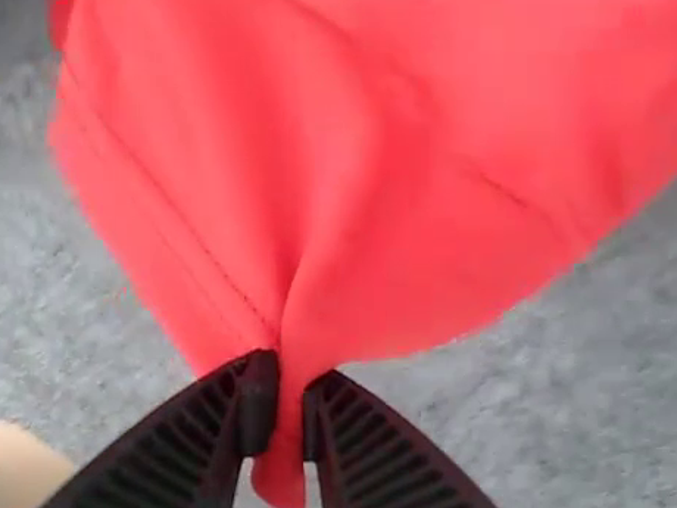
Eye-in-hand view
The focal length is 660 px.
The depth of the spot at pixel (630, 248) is 22.3 centimeters.
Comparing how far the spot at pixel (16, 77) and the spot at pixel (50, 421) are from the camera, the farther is the spot at pixel (50, 421).
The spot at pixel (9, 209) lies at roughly 21.3 centimeters from the camera.
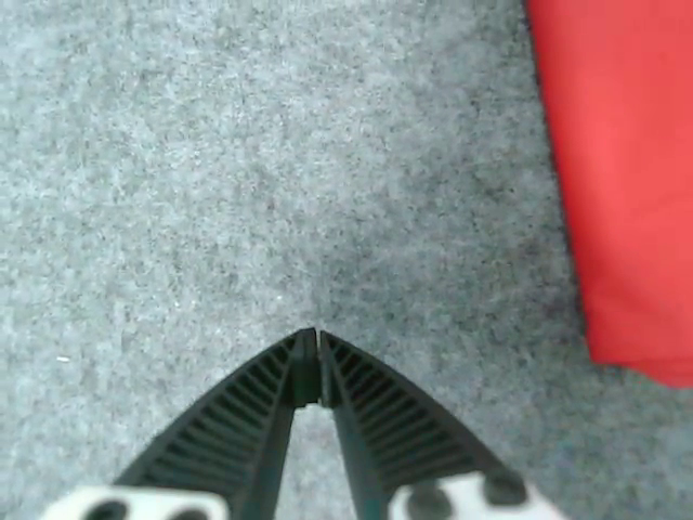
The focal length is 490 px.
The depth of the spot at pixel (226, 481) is 7.9 centimeters.
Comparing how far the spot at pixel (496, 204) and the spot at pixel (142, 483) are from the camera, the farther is the spot at pixel (496, 204).
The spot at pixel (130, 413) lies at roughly 15.5 centimeters from the camera.
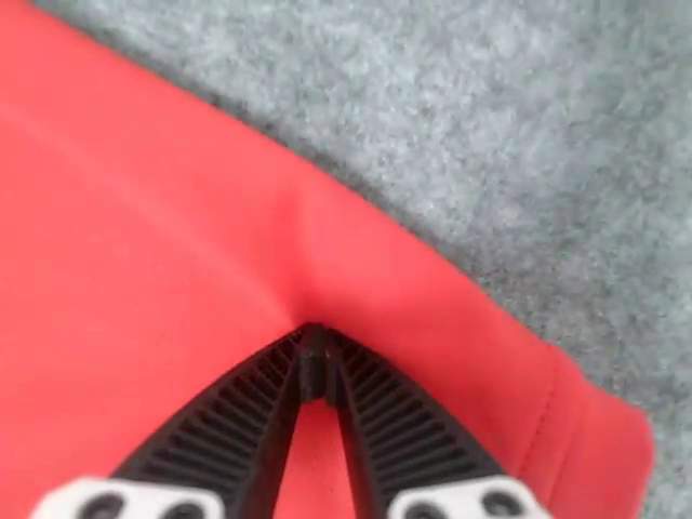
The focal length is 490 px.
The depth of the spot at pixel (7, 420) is 11.6 centimeters.
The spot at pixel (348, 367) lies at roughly 10.8 centimeters from the camera.
